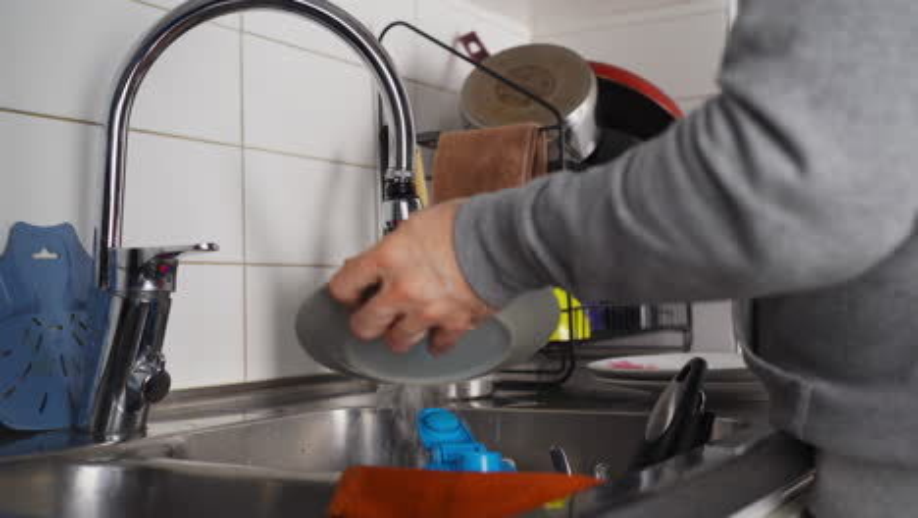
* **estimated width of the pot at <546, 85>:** 0.15 metres
